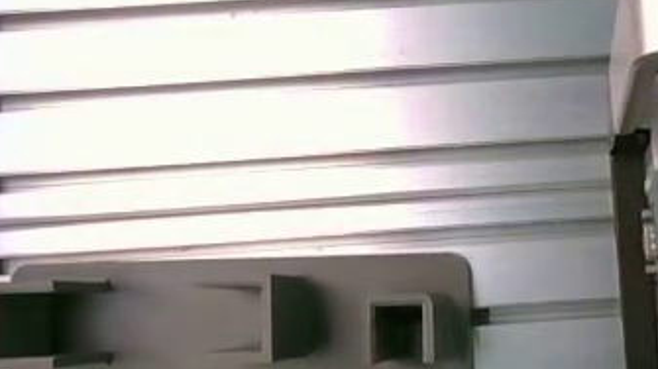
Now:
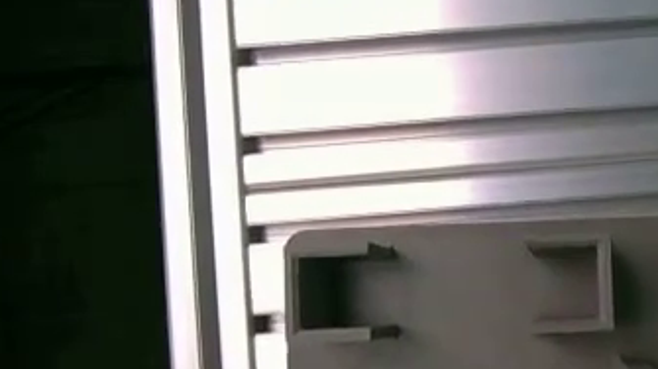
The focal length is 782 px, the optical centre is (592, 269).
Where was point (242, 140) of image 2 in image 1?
out of view
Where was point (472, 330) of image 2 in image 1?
[179, 357]
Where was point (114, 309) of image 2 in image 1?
hidden
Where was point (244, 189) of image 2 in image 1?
out of view
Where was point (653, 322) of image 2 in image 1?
[344, 353]
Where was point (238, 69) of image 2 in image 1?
out of view
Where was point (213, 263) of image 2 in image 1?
out of view
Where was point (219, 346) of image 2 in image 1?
out of view
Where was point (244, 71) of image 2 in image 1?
out of view
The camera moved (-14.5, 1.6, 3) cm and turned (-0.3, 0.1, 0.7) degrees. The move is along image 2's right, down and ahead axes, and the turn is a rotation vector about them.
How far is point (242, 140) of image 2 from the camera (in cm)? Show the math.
In image 1: out of view, so can't triangulate
Estimated depth ~ 34.8 cm
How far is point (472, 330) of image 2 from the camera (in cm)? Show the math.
In image 1: (179, 357)
Lens distortion: small
Without the rotation = (179, 357) rotated by (0.3, -0.1, -0.7) degrees = (179, 358)
Disparity in x = 179 - 472 = -293 px
Pixels from centre = 179 - 592 = -413 px
Depth = (focal length * move right - pixels from centre * move ahead) / disparity = (782 * (-14.5) - (-413) * 3) / (-293) = (-11339 - (-1239)) / (-293) = -10100 / (-293) = 34.5 cm
